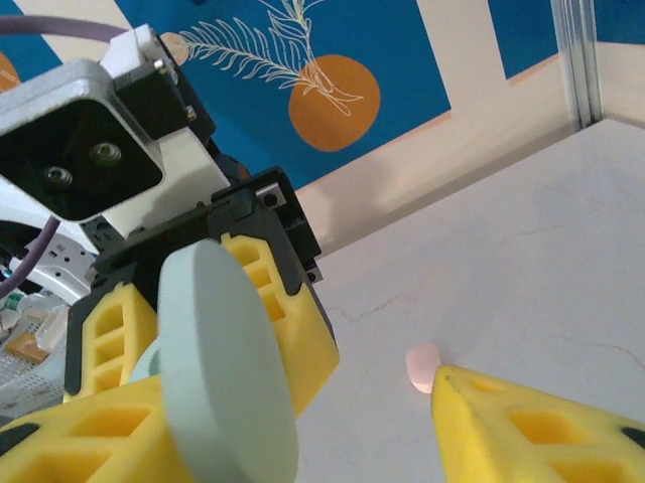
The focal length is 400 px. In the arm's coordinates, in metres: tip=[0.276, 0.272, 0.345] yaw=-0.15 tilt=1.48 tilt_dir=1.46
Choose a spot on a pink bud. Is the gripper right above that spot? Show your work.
Pink bud: at (423, 367)
Where the gripper would land: below the picture
Error right in the picture ≈ -0.018 m
Error up in the picture ≈ 0.241 m
Picture right, in the arm's axes = (cos(yaw), sin(yaw)) = (cos(-0.15), sin(-0.15)) = (0.989, -0.149)
Picture up, in the arm's axes = (-sin(yaw), cos(yaw)) = (0.149, 0.989)
Move = error right × picture right + error up × picture up = -0.018 × (0.989, -0.149) + 0.241 × (0.149, 0.989) = (0.018, 0.241) m
New position = tip + move = (0.276, 0.272) + (0.018, 0.241) = (0.294, 0.513) m
Length of the move = √(0.018² + 0.241²) = 0.242 m
Lined up (within 0.02 m)? 0.242 ≥ 0.02, so no
